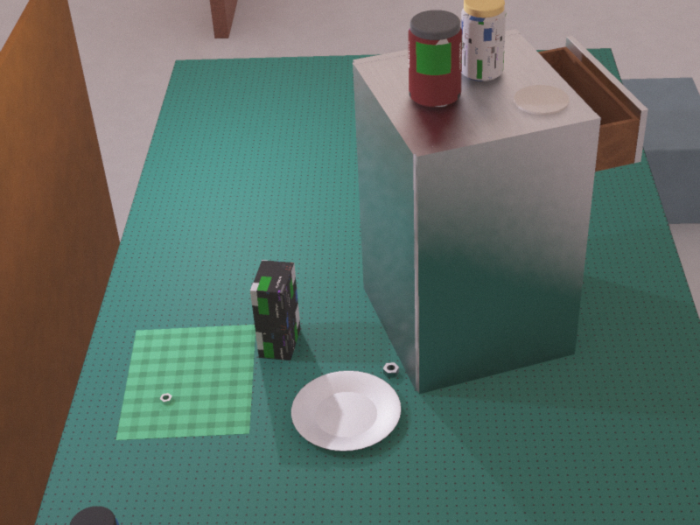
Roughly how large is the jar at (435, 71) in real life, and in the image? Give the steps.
Real size ≈ 15.5 cm
Endpoints: (435, 10), (435, 107)
Apparent size = 107 - 10 = 97 px
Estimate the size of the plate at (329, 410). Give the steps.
Real size ≈ 19.4 cm
Endpoints: (291, 410), (400, 410)
Apparent size = 400 - 291 = 109 px
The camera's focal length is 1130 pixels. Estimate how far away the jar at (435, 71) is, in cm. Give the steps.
Depth = focal length · real size / apparent size = 1130 · 15.5 / 97 = 180.6 cm
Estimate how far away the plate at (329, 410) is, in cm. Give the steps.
Depth = focal length · real size / apparent size = 1130 · 19.4 / 109 = 201.1 cm
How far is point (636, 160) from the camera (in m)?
1.913
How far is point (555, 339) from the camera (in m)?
2.080
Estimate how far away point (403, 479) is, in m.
1.903
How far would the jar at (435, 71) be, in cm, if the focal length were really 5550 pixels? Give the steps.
Depth = focal length · real size / apparent size = 5550 · 15.5 / 97 = 886.9 cm
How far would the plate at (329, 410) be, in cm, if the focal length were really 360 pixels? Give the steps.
Depth = focal length · real size / apparent size = 360 · 19.4 / 109 = 64.1 cm
